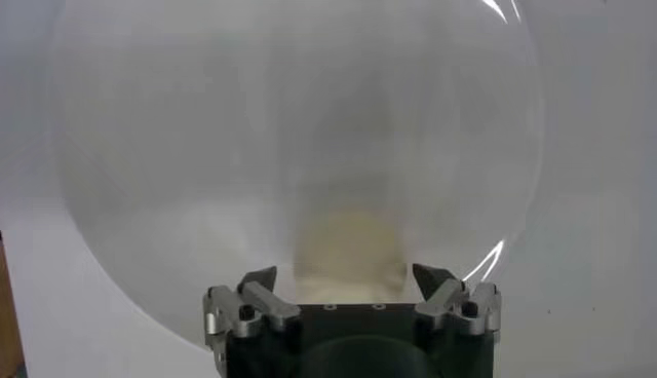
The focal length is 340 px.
From the viewpoint of this photo, the baozi seen at 349,248 is 9.7 inches away.
Weighing the surface at 493,147 against the surface at 75,17 for camera distance, the nearer is the surface at 75,17.
Relative to the camera, the surface at 191,173 sits at a depth of 8.8 inches.
Depth comparison of the surface at 330,362 and the surface at 210,64: the farther is the surface at 210,64.
The surface at 463,63 sits 9.2 inches from the camera.
The surface at 124,83 lies at roughly 8.1 inches from the camera.
Between the surface at 210,64 and the baozi seen at 349,248, the distance is 6.1 inches.
